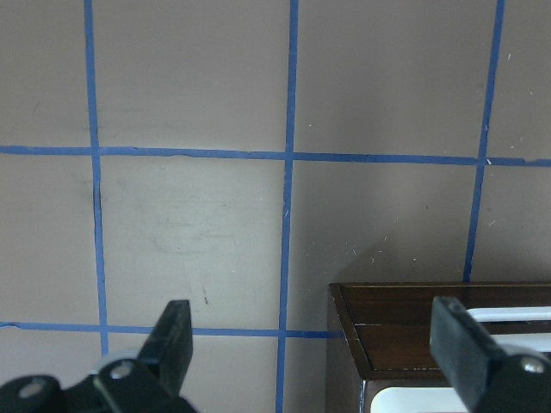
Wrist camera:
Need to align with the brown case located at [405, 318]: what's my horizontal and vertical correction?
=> Right by 11.1 cm, down by 13.2 cm.
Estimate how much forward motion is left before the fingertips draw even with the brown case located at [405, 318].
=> 24.2 cm.
